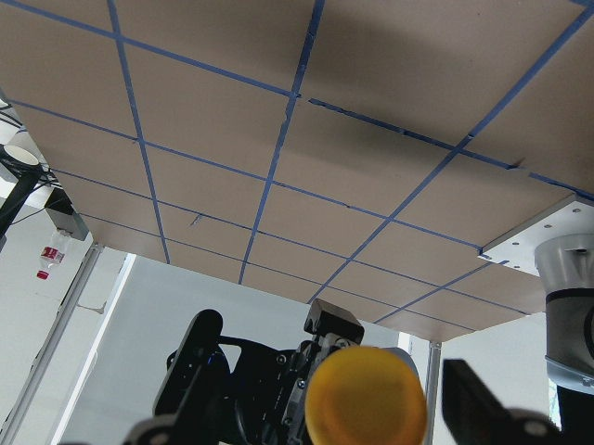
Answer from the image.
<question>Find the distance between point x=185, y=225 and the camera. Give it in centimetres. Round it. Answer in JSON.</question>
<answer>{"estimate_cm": 109}</answer>
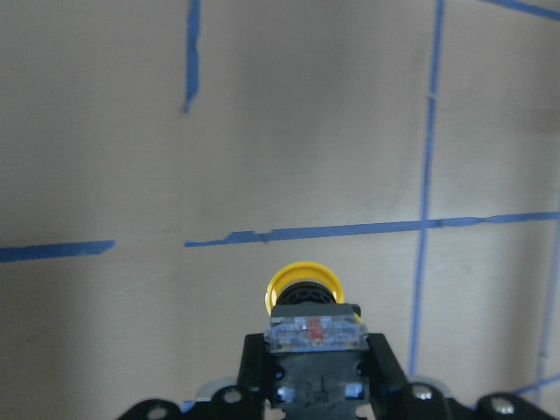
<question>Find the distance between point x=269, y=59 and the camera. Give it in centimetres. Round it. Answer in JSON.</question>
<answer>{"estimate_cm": 34}</answer>
